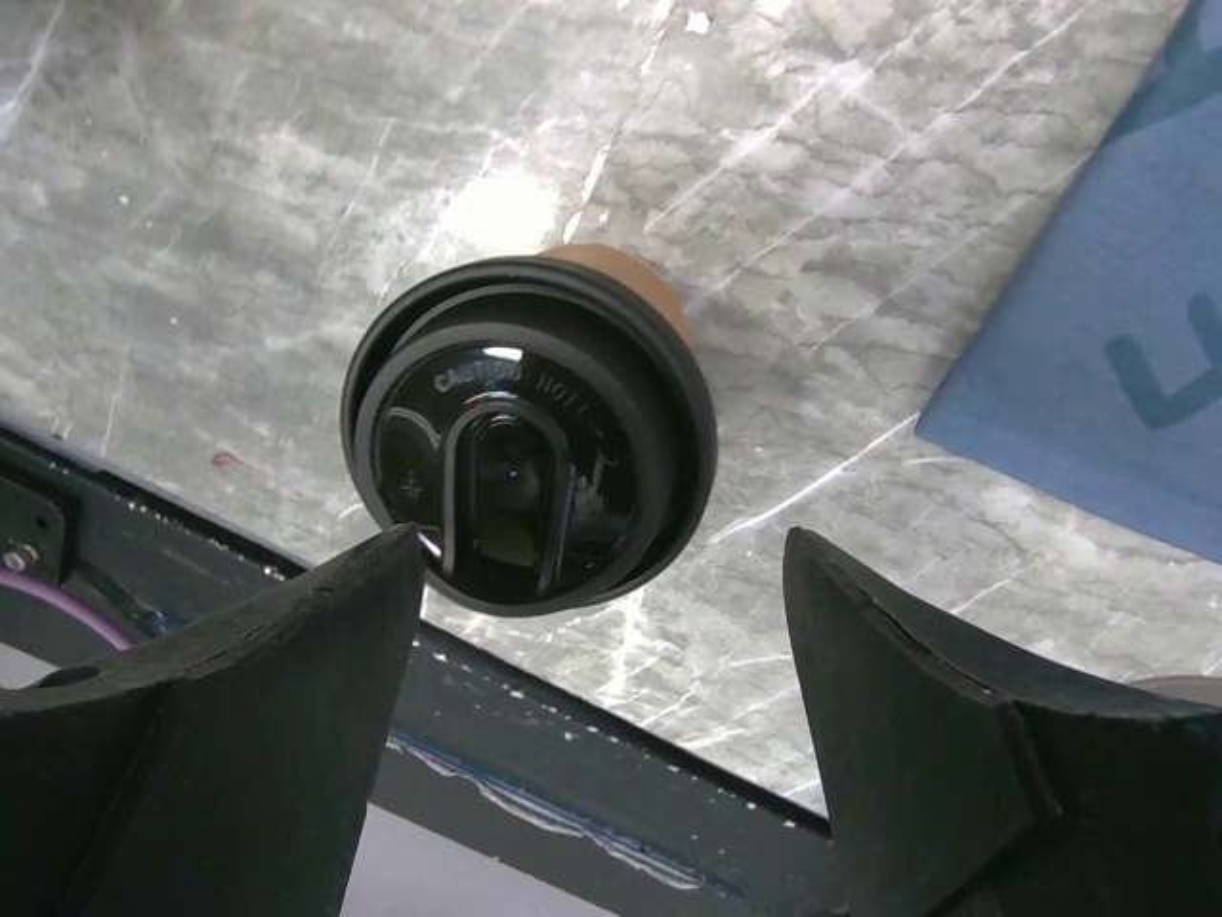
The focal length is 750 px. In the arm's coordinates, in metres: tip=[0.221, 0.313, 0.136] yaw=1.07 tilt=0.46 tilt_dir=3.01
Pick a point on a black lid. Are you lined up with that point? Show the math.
Black lid: at (527, 409)
Where the gripper would land: (615, 505)
Gap right in the picture: about -0.017 m
Gap up in the picture: about 0.021 m
Picture right, in the arm's axes = (cos(yaw), sin(yaw)) = (cos(1.07), sin(1.07)) = (0.480, 0.877)
Picture up, in the arm's axes = (-sin(yaw), cos(yaw)) = (-0.877, 0.480)
Move = gap right * picture right + gap up * picture up = -0.017 * (0.480, 0.877) + 0.021 * (-0.877, 0.480) = (-0.027, -0.005) m
Goal = tip + move = (0.221, 0.313) + (-0.027, -0.005) = (0.194, 0.308) m
Length of the move = sqrt((-0.027)^2 + (-0.005)^2) = 0.027 m
Lined up (within 0.02 m)? 0.027 >= 0.02, so no
